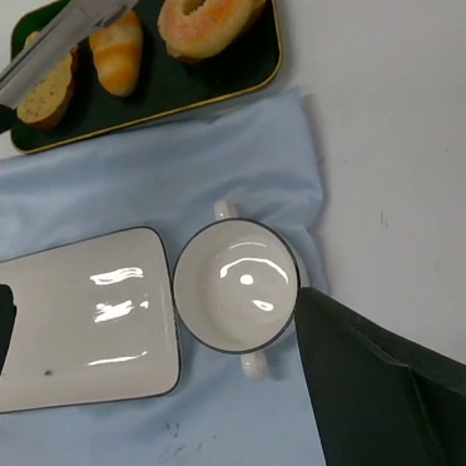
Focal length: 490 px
Reading the photo as a north-up map, which of the white cup at pixel x=239, y=277 or the bread at pixel x=117, y=45 would you reach first when walking in from its northern edge? Return JSON.
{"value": "the bread"}

As the camera sees it, are both 'the gripper isn't right of the bread at pixel x=117, y=45' and 'the bread at pixel x=117, y=45 isn't left of the gripper' true? Return JSON.
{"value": "no"}

